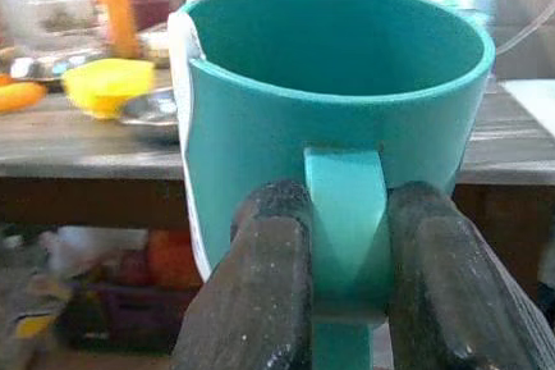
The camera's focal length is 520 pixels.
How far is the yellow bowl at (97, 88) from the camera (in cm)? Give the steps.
Real size: about 10.0 cm
Edges: (65, 88), (151, 88)
Size in the image = 151 - 65 = 86 px
Depth = focal length * real size / size in the image = 520 * 10.0 / 86 = 60.5 cm
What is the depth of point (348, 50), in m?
0.159
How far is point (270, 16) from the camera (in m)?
0.151
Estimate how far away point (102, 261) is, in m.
1.241
